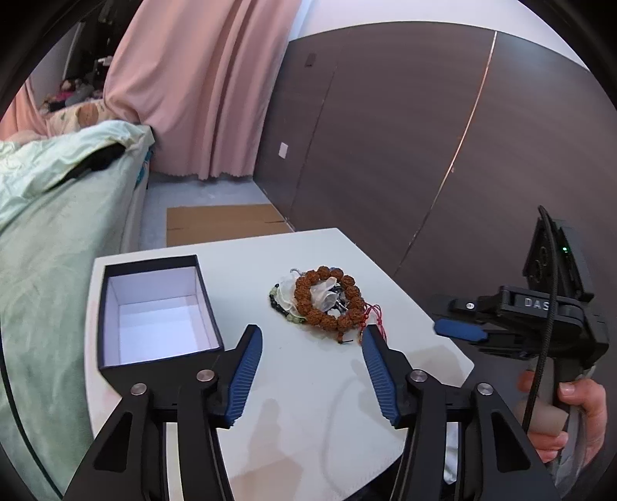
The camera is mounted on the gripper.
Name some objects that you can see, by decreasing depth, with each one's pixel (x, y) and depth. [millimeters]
1. cardboard sheet: [186, 226]; 1075 mm
2. red string bracelet: [376, 309]; 314 mm
3. brown wooden bead bracelet: [354, 316]; 259 mm
4. black open box: [152, 310]; 212 mm

